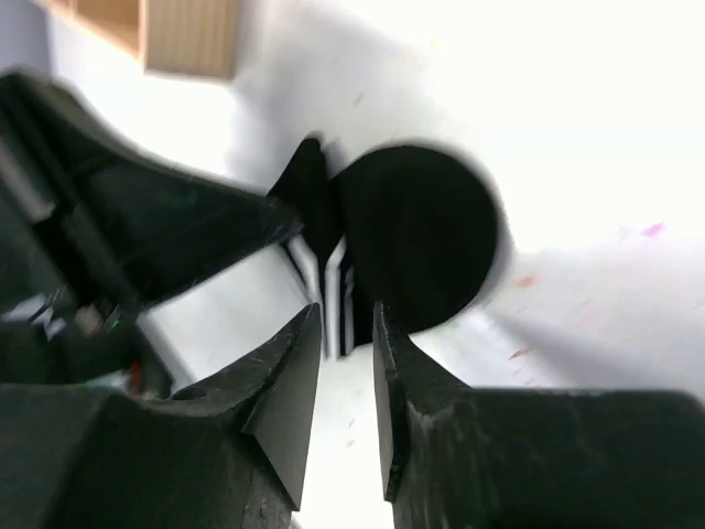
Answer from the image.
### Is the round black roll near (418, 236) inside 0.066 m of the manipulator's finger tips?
yep

